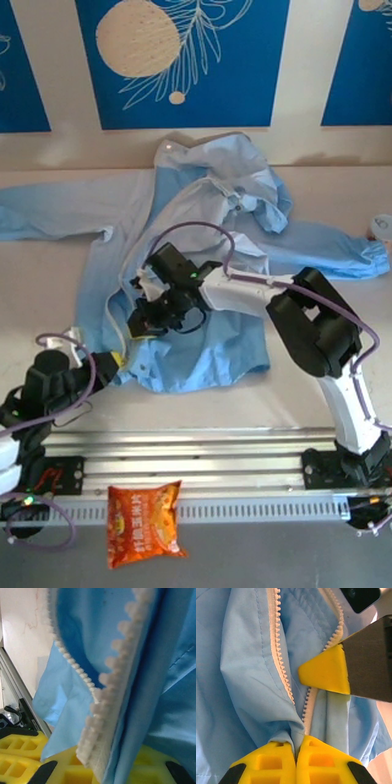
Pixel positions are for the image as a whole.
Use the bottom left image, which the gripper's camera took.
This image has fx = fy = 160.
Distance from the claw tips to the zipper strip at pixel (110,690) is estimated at 5.4 cm.
